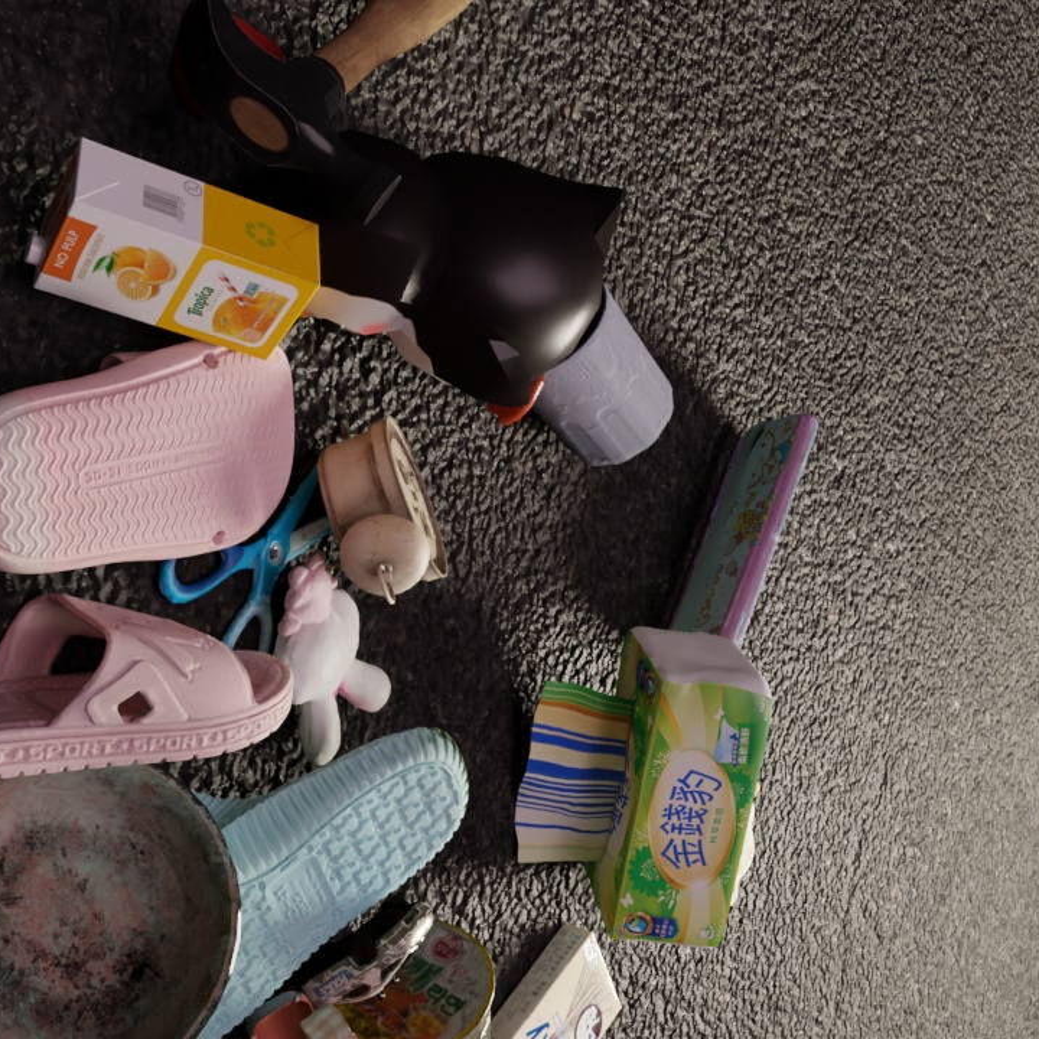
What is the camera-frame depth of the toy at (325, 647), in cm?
73.4
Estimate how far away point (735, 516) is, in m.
0.982
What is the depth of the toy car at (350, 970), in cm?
73.4
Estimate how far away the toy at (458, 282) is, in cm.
69.8
